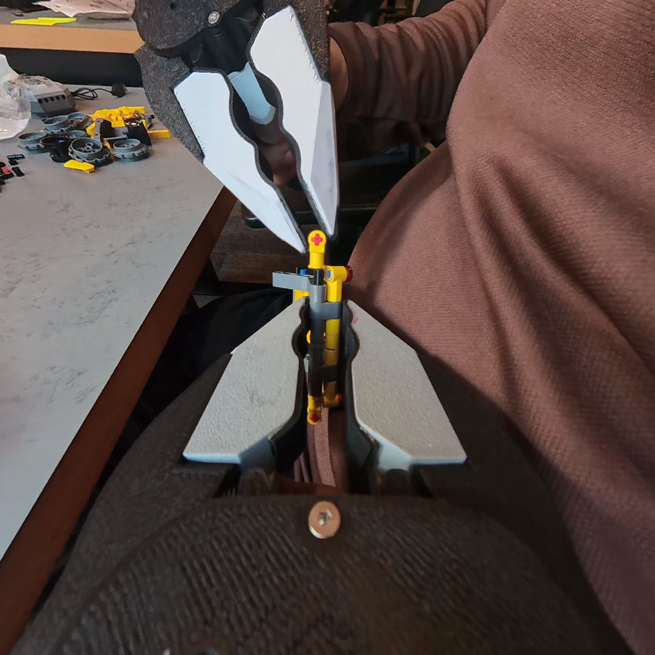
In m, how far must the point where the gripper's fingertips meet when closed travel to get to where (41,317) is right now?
0.198

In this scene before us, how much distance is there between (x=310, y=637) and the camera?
0.038 m

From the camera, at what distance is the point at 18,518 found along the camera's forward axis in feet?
0.389

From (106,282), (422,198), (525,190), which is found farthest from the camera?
(106,282)

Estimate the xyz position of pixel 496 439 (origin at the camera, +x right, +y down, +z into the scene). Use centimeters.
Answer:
(4.2, 2.8, 6.8)

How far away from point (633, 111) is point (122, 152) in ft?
1.470

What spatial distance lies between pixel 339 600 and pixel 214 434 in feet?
0.142

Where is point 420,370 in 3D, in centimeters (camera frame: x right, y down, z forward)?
(3.0, 1.4, 8.8)

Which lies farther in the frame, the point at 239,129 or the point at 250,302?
the point at 250,302

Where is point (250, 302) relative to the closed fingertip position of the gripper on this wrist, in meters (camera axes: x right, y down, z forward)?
(-0.084, -0.013, 0.148)

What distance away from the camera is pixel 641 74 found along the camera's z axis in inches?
2.65

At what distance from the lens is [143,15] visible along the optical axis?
0.133 metres

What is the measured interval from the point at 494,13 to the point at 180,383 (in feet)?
1.349

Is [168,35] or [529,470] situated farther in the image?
[168,35]

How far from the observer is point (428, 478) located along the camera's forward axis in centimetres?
6.0

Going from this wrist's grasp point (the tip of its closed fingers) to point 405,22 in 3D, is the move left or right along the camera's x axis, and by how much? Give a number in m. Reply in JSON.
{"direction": "right", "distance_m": 0.067}

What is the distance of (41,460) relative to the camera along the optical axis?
133mm

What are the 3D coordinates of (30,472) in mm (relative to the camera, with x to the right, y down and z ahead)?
(-140, 69, 130)

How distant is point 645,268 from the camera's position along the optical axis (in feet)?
0.199

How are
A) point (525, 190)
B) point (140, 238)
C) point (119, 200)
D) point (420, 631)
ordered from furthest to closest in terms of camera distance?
point (119, 200) → point (140, 238) → point (525, 190) → point (420, 631)

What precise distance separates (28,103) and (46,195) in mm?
261

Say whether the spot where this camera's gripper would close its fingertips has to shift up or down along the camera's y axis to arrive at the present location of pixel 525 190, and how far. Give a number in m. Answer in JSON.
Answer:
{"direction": "up", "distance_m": 0.027}

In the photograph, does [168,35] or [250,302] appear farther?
[250,302]

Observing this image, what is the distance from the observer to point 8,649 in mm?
112

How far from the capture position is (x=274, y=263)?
1.264 metres

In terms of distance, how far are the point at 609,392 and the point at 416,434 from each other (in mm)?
50

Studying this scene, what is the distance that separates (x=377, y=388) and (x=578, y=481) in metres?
0.056
